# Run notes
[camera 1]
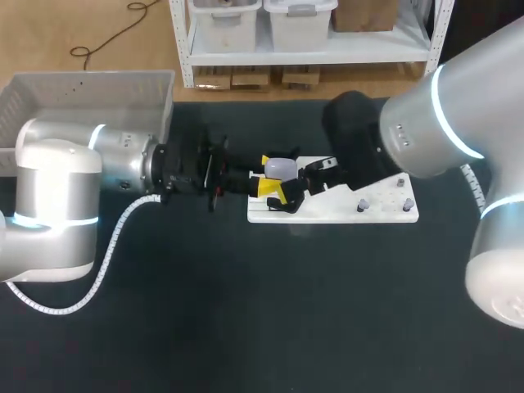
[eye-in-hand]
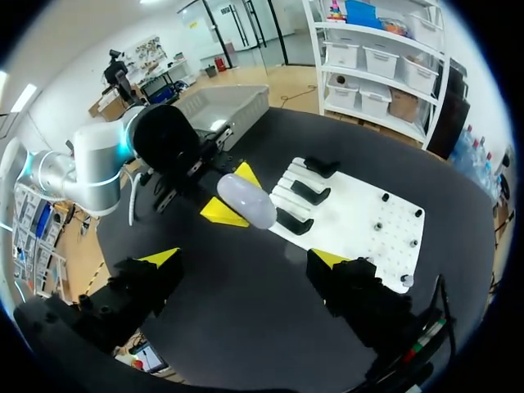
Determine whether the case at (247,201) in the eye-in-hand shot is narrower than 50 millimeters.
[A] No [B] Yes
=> [B] Yes
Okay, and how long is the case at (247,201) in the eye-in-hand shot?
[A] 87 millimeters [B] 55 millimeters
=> [B] 55 millimeters
